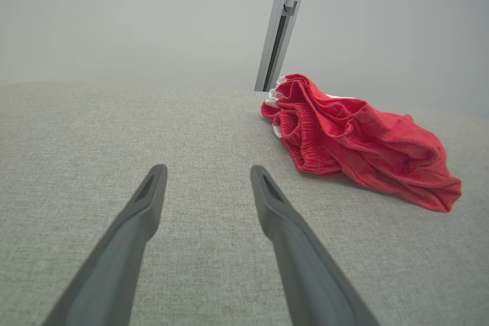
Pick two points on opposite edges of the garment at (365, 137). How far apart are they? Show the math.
Real size ≈ 6.4 cm
Opposite edges: (350, 178), (376, 109)
Size in the image = √((376 - 350)² + (178 - 109)²) = 74 px
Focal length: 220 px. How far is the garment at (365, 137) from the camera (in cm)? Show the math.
Distance = focal length × real size / size in the image = 220 × 6.4 / 74 = 19.0 cm
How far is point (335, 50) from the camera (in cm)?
65.8
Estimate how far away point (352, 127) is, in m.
0.18
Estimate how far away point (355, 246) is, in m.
0.16
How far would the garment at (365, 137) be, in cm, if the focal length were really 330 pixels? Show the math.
Distance = focal length × real size / size in the image = 330 × 6.4 / 74 = 28.5 cm
